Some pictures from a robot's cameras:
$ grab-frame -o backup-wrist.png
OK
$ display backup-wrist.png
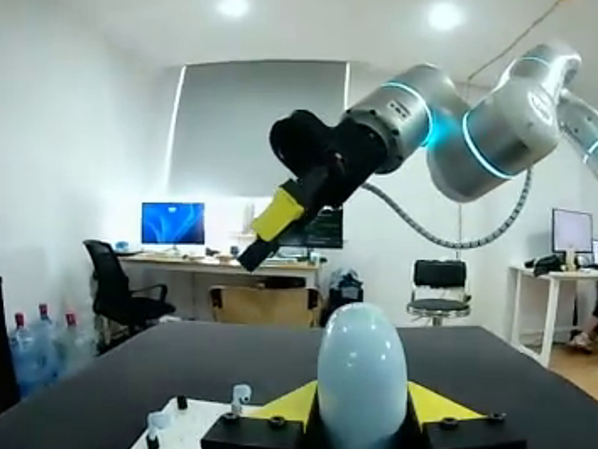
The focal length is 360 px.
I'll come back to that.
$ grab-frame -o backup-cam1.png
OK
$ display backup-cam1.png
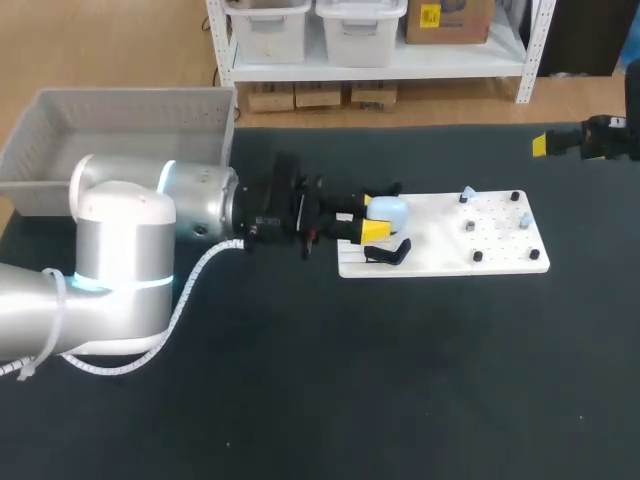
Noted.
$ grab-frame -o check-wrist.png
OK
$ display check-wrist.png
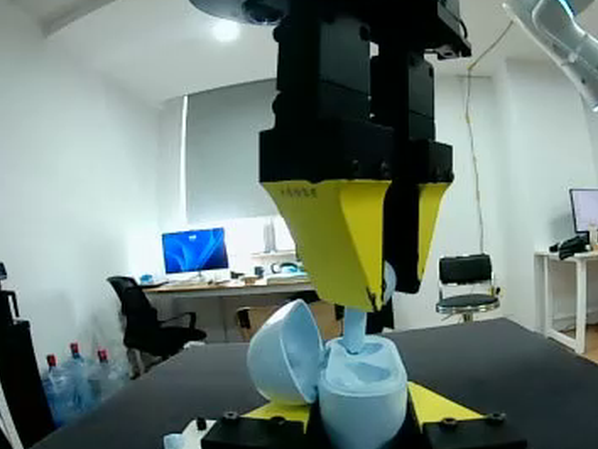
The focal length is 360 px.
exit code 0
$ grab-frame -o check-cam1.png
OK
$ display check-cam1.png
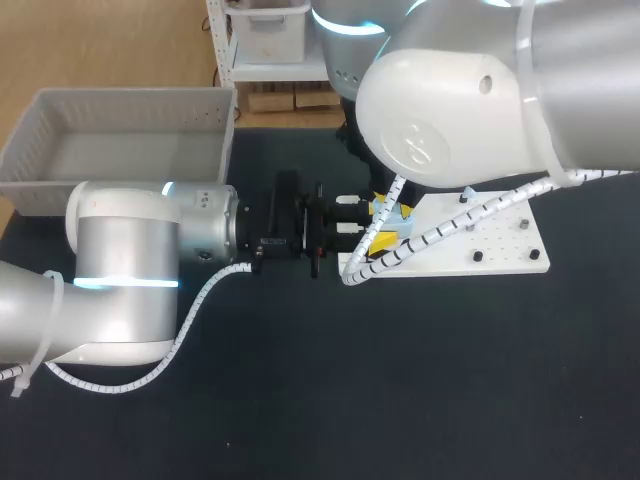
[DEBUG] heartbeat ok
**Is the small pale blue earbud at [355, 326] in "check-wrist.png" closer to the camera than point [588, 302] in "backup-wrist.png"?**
Yes.

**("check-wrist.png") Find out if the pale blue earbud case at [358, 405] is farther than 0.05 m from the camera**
Yes.

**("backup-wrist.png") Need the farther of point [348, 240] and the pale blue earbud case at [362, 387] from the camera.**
point [348, 240]

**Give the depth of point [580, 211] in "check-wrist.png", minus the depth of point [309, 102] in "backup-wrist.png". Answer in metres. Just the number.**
-0.92

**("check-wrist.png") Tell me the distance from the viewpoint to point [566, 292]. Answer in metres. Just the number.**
2.18

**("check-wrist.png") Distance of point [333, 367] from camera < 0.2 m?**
Yes.

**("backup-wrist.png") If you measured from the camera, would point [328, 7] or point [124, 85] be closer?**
point [328, 7]

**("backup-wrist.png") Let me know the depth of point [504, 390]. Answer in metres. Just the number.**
0.35

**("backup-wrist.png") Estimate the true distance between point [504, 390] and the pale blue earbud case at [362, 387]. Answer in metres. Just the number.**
0.38

